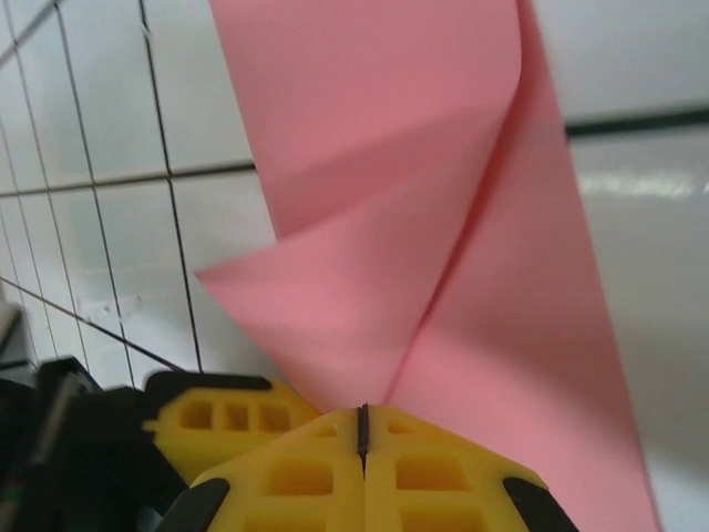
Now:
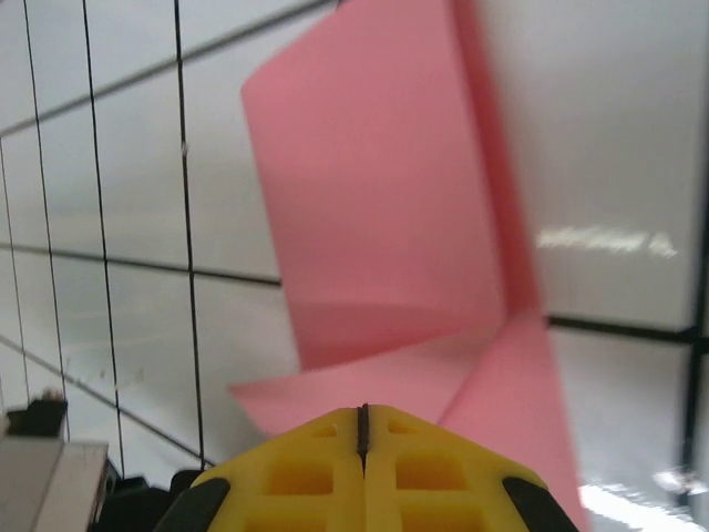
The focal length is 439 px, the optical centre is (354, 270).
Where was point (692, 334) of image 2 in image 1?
out of view
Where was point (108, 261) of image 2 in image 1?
[96, 186]
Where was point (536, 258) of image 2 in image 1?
[553, 44]
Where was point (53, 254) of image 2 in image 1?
[50, 191]
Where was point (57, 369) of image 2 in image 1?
[71, 312]
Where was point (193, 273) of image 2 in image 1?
[172, 176]
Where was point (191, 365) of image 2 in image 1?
[180, 281]
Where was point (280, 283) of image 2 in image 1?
[254, 161]
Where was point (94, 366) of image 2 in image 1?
[100, 302]
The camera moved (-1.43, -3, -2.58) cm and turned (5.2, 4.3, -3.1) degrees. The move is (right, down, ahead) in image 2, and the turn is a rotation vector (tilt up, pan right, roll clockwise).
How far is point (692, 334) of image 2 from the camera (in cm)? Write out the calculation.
Same point in image 1: out of view, so can't triangulate
Estimated depth ≈ 9.6 cm
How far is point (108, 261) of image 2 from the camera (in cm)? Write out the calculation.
Same point in image 1: (96, 186)
Lens distortion: small
Without the rotation = (96, 186) rotated by (-5.2, -4.3, 3.1) degrees = (58, 209)
Disparity in y = 209 - 261 = -52 px
Pixels from centre = 209 - 270 = -61 px
Depth = (focal length × move down - pixels from centre × move ahead) / disparity = (439 × (-3) - (-61) × (-2.58)) / (-52) = (-1317 - 157.38) / (-52) = -1474.38 / (-52) = 28.4 cm
